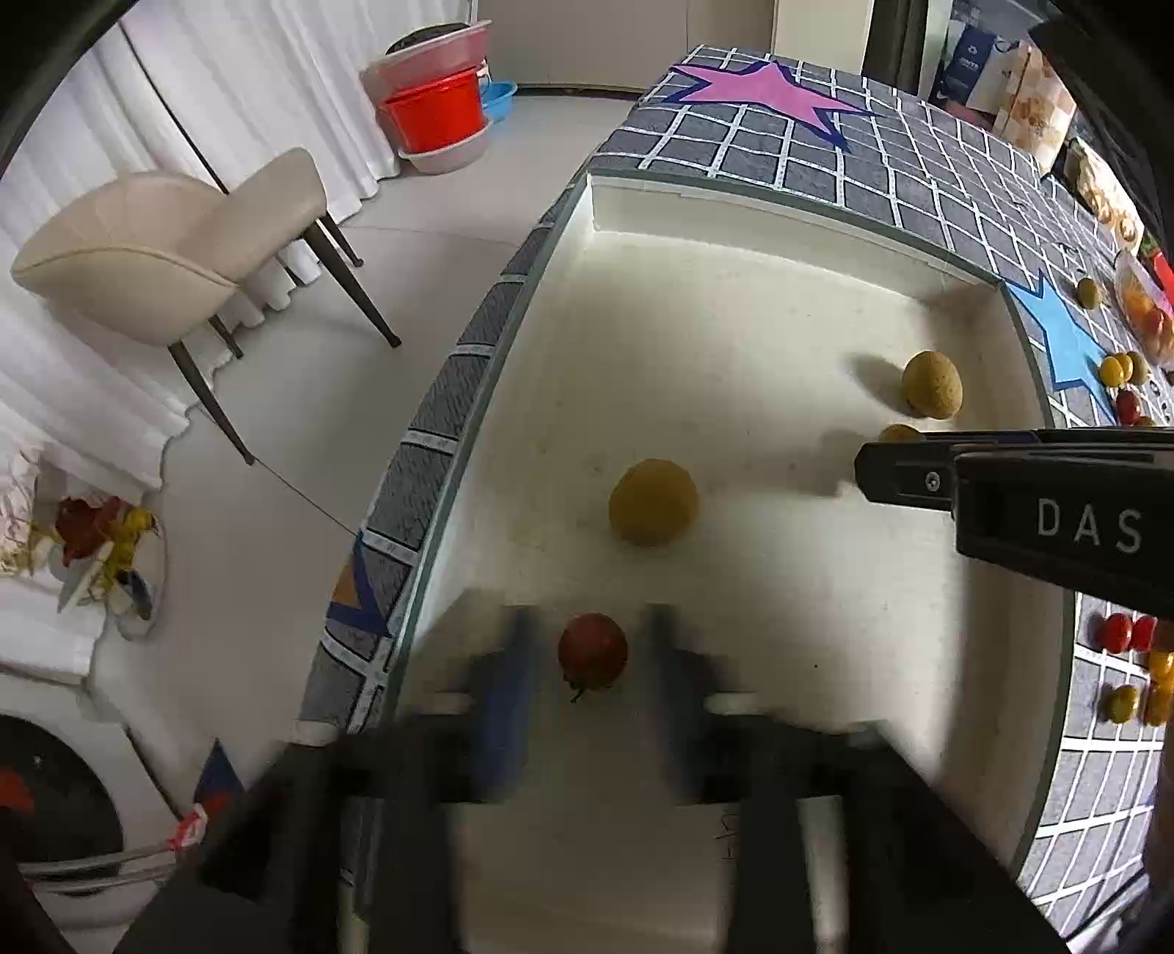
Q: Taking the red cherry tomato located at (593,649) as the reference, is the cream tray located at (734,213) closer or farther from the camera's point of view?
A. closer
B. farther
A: B
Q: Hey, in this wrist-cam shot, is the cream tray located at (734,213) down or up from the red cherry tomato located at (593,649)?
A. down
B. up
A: B
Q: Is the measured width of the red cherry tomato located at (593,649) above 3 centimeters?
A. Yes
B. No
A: B
